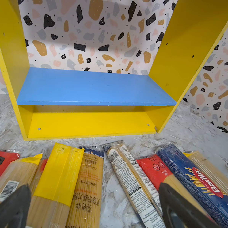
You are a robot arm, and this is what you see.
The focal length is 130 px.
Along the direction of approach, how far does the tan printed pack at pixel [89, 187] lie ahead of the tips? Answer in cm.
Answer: 14.7
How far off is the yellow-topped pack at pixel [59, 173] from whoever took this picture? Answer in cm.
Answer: 30.0
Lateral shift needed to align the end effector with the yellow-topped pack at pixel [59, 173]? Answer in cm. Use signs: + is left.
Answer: 8.0
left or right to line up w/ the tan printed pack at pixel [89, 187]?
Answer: left
